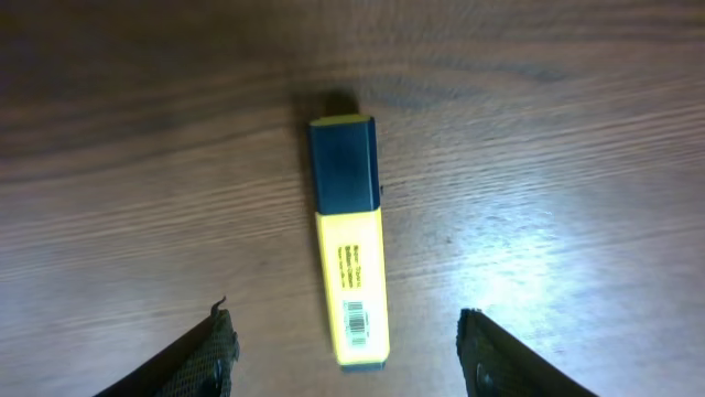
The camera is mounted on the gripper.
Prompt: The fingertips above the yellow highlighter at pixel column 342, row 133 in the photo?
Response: No.

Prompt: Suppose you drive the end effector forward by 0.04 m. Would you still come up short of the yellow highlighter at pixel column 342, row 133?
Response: Yes.

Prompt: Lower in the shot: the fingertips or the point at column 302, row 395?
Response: The point at column 302, row 395.

